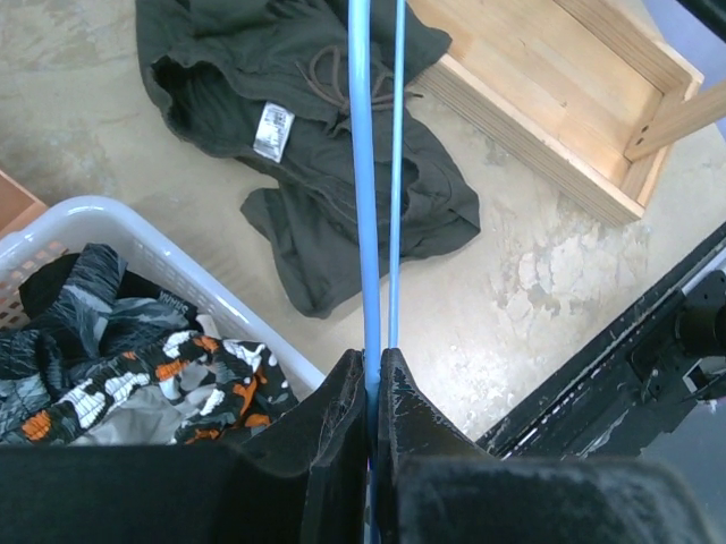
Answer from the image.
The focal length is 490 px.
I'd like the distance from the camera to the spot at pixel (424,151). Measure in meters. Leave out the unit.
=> 0.501
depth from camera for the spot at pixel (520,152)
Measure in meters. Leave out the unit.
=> 0.564
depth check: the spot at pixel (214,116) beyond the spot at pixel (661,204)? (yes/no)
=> no
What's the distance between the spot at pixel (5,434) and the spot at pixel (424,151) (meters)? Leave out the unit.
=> 0.403
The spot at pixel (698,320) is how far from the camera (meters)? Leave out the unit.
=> 0.546
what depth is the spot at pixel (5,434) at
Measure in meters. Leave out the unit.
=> 0.290
